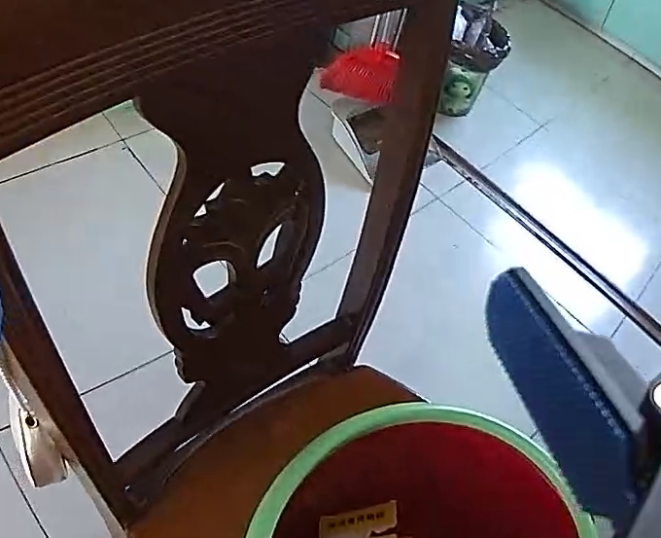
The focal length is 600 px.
pixel [45, 459] z-depth ... 442 millimeters
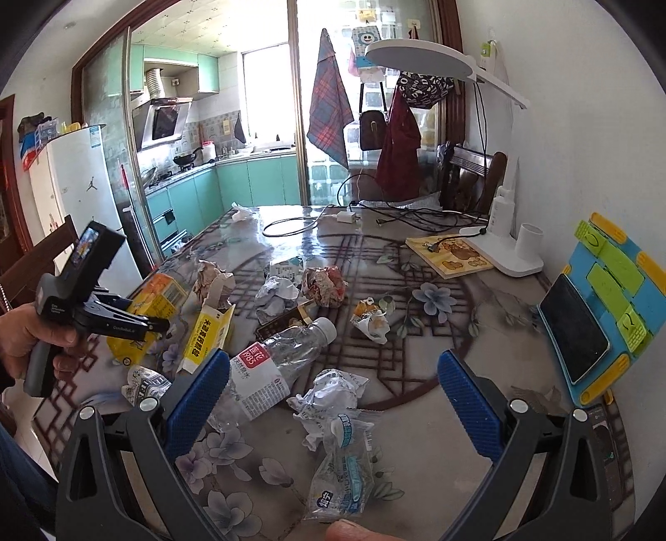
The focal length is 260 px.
pixel [206, 120] z-depth ... 2690 millimeters
